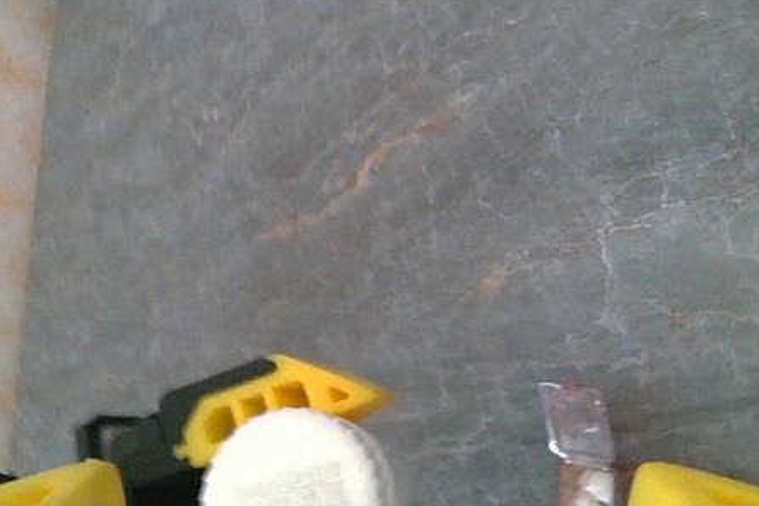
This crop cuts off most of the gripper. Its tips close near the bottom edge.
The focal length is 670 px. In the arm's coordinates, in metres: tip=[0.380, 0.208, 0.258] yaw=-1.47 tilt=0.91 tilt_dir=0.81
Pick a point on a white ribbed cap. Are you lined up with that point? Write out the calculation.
White ribbed cap: pixel (296, 493)
Where the gripper would land if it went straight down: (748, 410)
Error right in the image ≈ -0.050 m
Error up in the image ≈ -0.010 m
Image right, in the arm's axes = (cos(yaw), sin(yaw)) = (cos(-1.47), sin(-1.47)) = (0.101, -0.995)
Image up, in the arm's axes = (-sin(yaw), cos(yaw)) = (0.995, 0.101)
Move = error right * image right + error up * image up = -0.050 * (0.101, -0.995) + (-0.010) * (0.995, 0.101) = (-0.015, 0.049) m
New position = tip + move = (0.380, 0.208) + (-0.015, 0.049) = (0.365, 0.257) m
Distance to move = sqrt((-0.015)^2 + 0.049^2) = 0.051 m
Lined up (within 0.02 m)? 0.051 >= 0.02, so no
